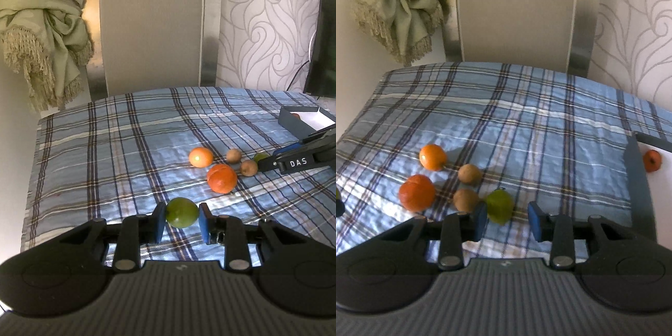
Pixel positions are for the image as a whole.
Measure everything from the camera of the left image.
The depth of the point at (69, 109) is 0.39 meters.
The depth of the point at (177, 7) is 0.40 meters.
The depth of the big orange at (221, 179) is 0.23 meters.
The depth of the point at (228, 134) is 0.35 meters.
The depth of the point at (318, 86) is 0.64 meters.
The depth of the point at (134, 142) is 0.33 meters.
